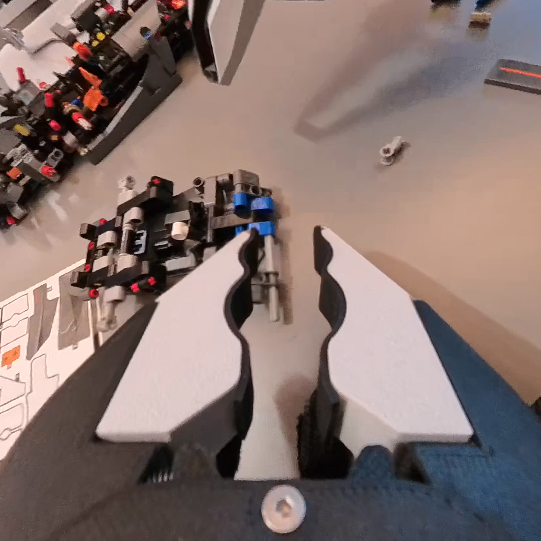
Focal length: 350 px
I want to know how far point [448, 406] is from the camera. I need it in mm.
approx. 66 millimeters
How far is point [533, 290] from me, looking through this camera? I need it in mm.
approx. 143 millimeters
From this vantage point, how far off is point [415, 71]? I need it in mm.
approx. 209 millimeters
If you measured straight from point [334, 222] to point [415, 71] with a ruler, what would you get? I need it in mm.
approx. 112 millimeters
